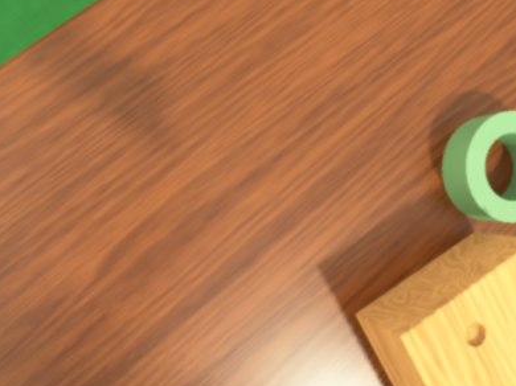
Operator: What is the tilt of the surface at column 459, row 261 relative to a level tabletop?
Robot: 90°
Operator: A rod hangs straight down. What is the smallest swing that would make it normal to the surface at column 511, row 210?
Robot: 0°
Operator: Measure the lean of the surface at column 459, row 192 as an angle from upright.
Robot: 0°
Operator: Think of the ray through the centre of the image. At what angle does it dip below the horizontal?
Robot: 75°
